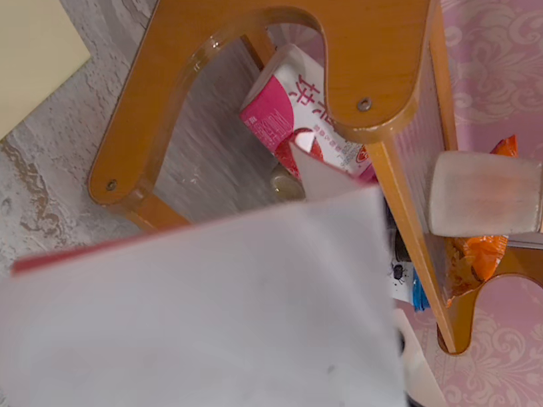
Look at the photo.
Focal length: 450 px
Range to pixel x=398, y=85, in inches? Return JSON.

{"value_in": 7.7}

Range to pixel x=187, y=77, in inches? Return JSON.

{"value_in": 10.5}

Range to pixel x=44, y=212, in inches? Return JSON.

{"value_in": 9.3}

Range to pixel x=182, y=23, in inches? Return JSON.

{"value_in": 11.1}

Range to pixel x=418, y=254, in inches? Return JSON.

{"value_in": 12.1}

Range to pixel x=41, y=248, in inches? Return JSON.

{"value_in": 9.3}

